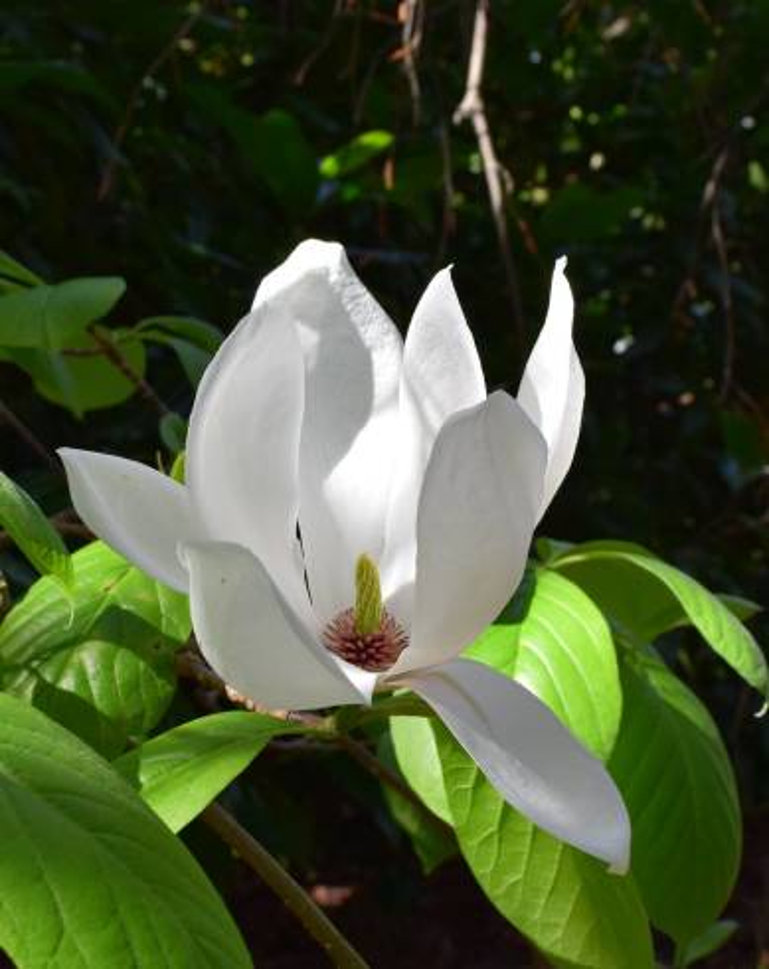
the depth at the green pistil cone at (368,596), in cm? 51.7 cm
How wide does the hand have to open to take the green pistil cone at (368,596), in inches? 0.2 in
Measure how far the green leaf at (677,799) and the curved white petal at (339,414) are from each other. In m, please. 0.149 m
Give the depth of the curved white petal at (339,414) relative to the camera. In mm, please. 530 mm
